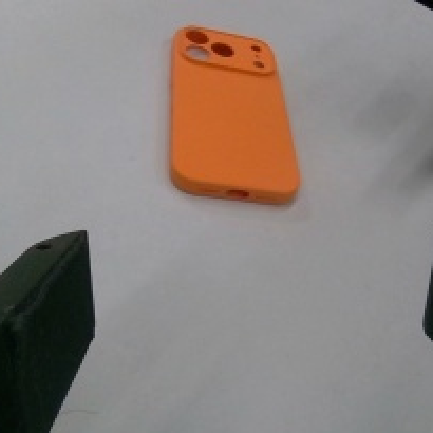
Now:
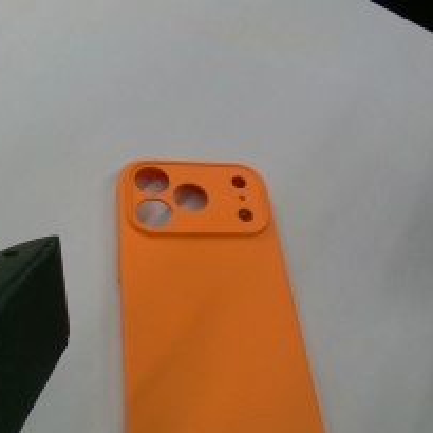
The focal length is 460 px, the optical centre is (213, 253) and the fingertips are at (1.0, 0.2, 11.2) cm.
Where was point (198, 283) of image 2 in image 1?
[224, 91]
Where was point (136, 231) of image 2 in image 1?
[184, 59]
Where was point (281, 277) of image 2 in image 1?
[280, 99]
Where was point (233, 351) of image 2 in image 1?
[243, 125]
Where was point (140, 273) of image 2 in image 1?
[186, 79]
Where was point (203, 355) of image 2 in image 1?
[224, 123]
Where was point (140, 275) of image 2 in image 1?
[186, 80]
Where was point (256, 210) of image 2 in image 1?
[266, 63]
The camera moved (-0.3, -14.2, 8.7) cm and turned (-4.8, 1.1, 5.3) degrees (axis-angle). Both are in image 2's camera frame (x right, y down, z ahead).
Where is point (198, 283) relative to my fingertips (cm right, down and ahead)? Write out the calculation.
In image 1: (224, 91)
Lens distortion: small
Without the rotation = (224, 91) rotated by (4.8, -1.1, -5.3) degrees = (198, 46)
Shift in y = 46 - 283 = -237 px
Pixels from centre = 46 - 253 = -207 px
Depth = (focal length * move down - pixels from centre * move ahead) / shift = (460 * (-14.2) - (-207) * 8.7) / (-237) = (-6532 - (-1800.9)) / (-237) = -4731.1 / (-237) = 20.0 cm
Right of the camera = (x - centre x) * depth / focal length = (198 - 213) * 20.0 / 460 = -0.7 cm
Down from the camera = (y - centre y) * depth / focal length = (283 - 253) * 20.0 / 460 = 1.3 cm
Offset = (right, down, depth) - fingertips = (-0.7, 1.3, 20.0) - (1.0, 0.2, 11.2) = (-1.7, 1.1, 8.8) cm
Would the fingertips close on that exact spot? no
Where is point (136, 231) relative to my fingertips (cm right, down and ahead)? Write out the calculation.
In image 1: (184, 59)
Lens distortion: small
Without the rotation = (184, 59) rotated by (4.8, -1.1, -5.3) degrees = (153, 16)
Shift in y = 16 - 231 = -215 px
Pixels from centre = 16 - 253 = -237 px
Depth = (focal length * move down - pixels from centre * move ahead) / shift = (460 * (-14.2) - (-237) * 8.7) / (-215) = (-6532 - (-2061.9)) / (-215) = -4470.1 / (-215) = 20.8 cm
Right of the camera = (x - centre x) * depth / focal length = (136 - 213) * 20.8 / 460 = -3.5 cm
Down from the camera = (y - centre y) * depth / focal length = (231 - 253) * 20.8 / 460 = -1.0 cm
Offset = (right, down, depth) - fingertips = (-3.5, -1.0, 20.8) - (1.0, 0.2, 11.2) = (-4.5, -1.2, 9.6) cm
Would the fingertips close on that exact spot? no
